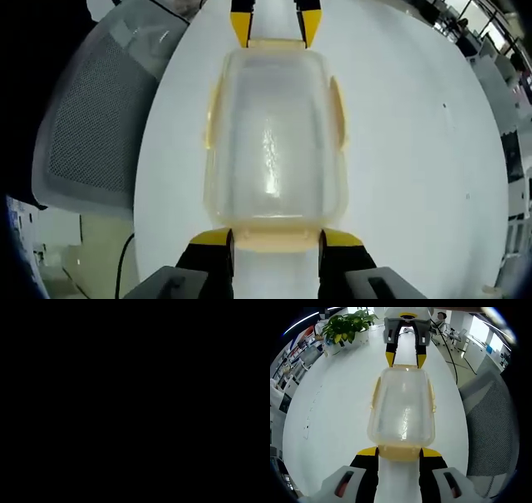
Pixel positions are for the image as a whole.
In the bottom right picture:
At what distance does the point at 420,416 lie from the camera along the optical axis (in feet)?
0.560

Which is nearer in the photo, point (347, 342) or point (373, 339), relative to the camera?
point (347, 342)

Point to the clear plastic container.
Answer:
[403,407]

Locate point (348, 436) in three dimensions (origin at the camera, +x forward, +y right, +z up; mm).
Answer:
(197, -142, -77)

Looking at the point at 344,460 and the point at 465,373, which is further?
the point at 465,373

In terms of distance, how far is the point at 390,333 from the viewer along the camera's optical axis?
13.1 centimetres

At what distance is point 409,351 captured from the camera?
37.1 centimetres

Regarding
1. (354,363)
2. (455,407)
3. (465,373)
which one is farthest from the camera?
(465,373)

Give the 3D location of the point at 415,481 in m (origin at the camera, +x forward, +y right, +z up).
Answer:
(0.147, 0.037, -0.174)

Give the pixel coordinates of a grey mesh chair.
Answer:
(493, 413)

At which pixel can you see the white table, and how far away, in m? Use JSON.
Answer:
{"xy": [331, 413], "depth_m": 0.226}

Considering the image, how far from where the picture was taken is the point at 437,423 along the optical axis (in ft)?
0.698

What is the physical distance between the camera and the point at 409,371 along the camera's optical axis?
0.640 feet

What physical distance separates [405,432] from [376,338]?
0.726 m

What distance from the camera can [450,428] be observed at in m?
0.206

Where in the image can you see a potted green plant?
(346, 327)

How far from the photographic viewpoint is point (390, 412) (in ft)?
0.567

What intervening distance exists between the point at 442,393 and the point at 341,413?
33.0cm

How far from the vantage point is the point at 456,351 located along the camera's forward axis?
2.156 meters

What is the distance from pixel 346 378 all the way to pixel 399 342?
1.286 feet

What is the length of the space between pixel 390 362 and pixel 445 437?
0.766 feet
